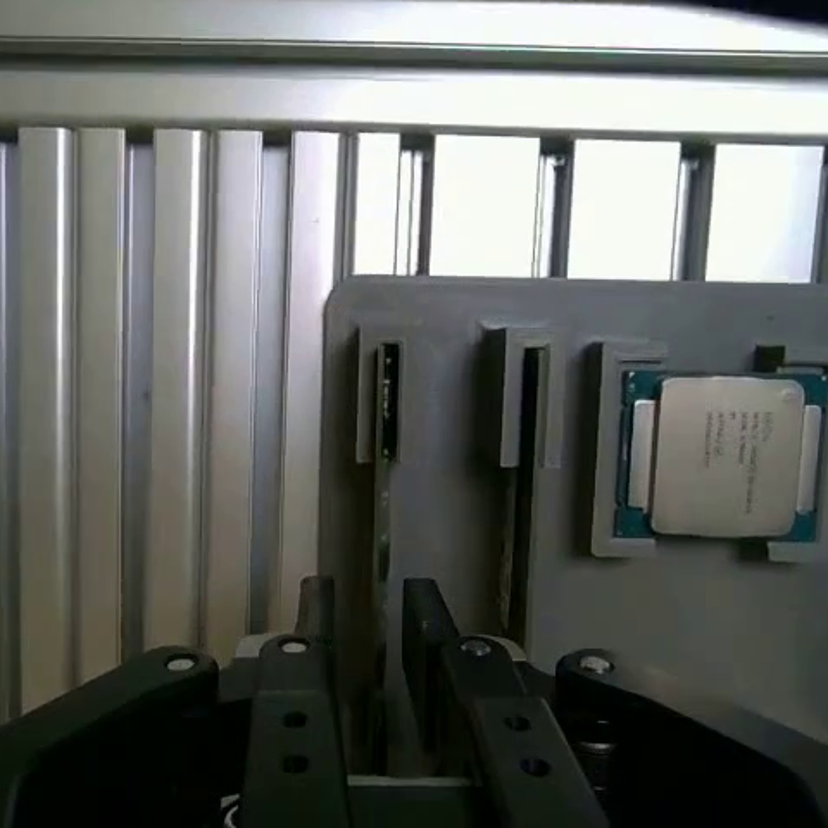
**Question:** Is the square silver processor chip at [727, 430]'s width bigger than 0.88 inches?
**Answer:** yes

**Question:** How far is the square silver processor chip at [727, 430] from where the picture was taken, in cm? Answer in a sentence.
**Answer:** From the viewpoint of this photo, the square silver processor chip at [727, 430] is 17.7 centimetres away.

